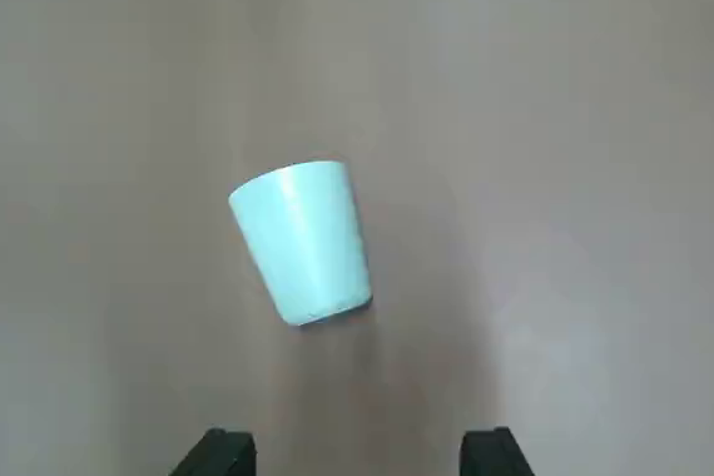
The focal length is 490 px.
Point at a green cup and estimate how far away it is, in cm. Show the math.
Pixel: (303, 243)
Endpoints: (281, 167), (333, 316)
Apparent size = √((333 - 281)² + (316 - 167)²) = 158 px
Real size ≈ 8.8 cm
Distance = focal length × real size / apparent size = 490 × 8.8 / 158 = 27.3 cm
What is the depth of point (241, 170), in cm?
34.3
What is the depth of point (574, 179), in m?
0.306
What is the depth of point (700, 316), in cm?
28.6
